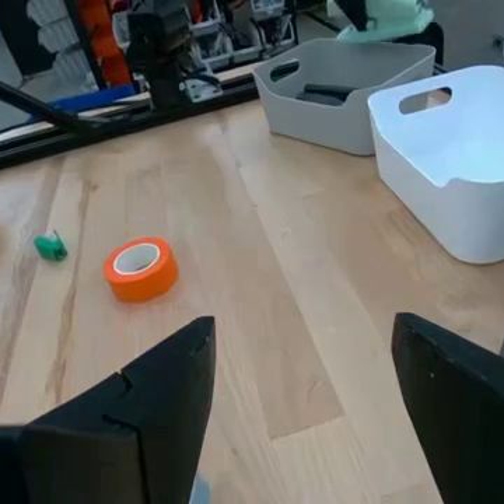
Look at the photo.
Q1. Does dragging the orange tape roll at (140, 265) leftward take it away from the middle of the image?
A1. yes

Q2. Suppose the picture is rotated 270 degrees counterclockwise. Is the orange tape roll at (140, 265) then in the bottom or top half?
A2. top

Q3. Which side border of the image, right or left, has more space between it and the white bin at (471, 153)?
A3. left

